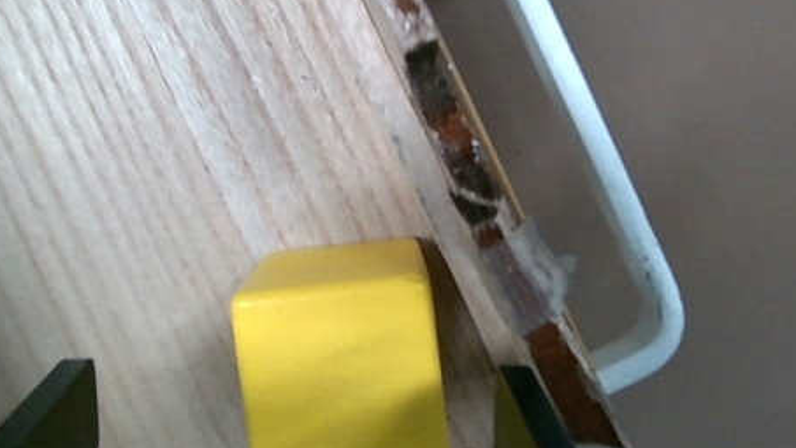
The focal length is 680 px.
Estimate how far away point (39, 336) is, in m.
0.22
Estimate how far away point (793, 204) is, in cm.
30.9
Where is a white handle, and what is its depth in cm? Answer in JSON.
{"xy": [626, 361], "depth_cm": 18.2}
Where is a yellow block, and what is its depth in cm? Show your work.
Position in the image: (332, 324)
Edge pixels: (240, 372), (436, 350)
Apparent size = √((436 - 240)² + (372 - 350)²) = 197 px
Actual size ≈ 4.8 cm
Depth = focal length · actual size / apparent size = 680 · 4.8 / 197 = 16.6 cm
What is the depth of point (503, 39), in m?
0.32
